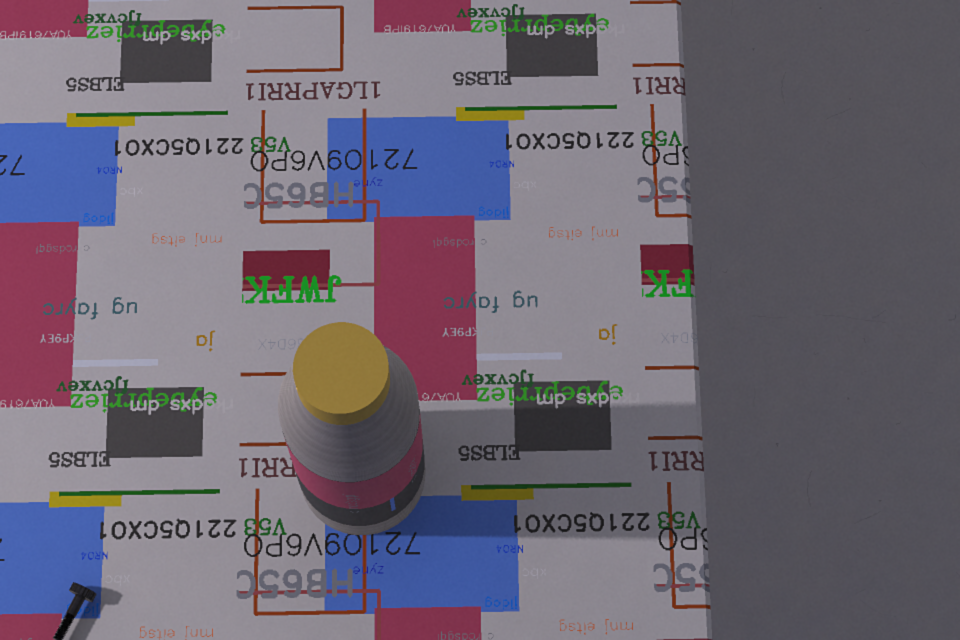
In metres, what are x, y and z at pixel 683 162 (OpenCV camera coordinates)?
(0.079, -0.061, 0.860)

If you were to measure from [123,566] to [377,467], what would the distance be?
0.434ft

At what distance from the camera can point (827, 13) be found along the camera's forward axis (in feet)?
5.174

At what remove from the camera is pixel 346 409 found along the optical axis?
691mm

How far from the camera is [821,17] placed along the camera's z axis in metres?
1.576

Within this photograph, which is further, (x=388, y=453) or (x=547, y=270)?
(x=547, y=270)

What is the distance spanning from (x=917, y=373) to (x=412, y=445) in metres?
0.813

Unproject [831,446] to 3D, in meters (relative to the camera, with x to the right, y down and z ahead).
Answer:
(0.233, 0.084, 1.477)

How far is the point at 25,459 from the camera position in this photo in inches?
32.39

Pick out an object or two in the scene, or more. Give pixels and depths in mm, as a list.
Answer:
- bolt (74, 608): 798 mm

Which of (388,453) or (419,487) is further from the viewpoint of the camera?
(419,487)

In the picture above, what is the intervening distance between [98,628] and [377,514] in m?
0.111

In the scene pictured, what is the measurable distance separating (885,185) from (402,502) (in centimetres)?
82.1

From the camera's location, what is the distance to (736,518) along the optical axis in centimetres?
146.2

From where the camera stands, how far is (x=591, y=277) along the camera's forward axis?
845 millimetres

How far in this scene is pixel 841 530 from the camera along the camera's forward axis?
4.787 ft

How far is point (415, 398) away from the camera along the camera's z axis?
73.1cm

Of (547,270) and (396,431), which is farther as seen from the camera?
(547,270)
